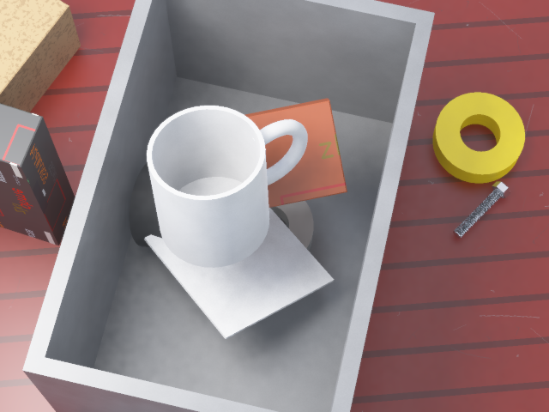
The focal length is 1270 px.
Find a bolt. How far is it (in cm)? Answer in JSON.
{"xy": [483, 208], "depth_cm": 98.6}
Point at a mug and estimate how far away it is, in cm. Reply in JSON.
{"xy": [215, 166], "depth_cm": 86.2}
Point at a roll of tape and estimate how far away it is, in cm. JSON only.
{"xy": [485, 116], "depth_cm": 100.4}
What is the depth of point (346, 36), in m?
0.900
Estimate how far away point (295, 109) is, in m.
0.868
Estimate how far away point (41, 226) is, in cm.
94.6
